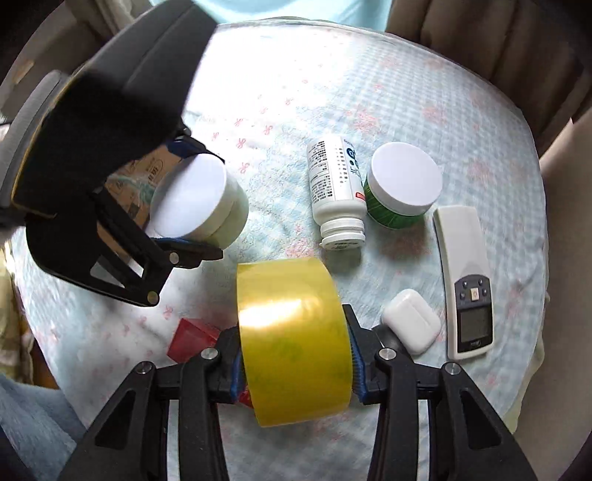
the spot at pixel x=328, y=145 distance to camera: 8 in
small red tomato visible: 0
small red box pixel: x=188, y=338
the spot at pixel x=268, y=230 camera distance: 9 in
